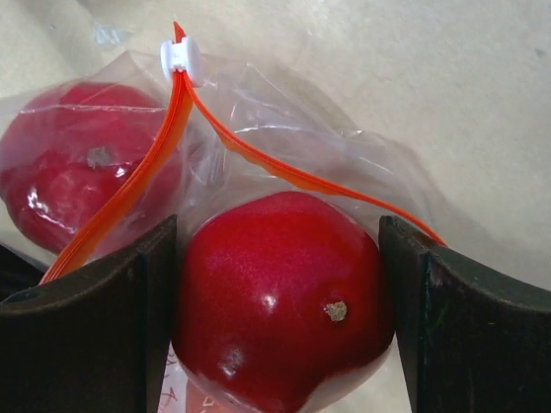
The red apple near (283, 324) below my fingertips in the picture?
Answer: yes
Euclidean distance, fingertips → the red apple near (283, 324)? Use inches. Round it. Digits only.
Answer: 2
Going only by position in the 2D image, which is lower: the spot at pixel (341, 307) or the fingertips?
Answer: the spot at pixel (341, 307)
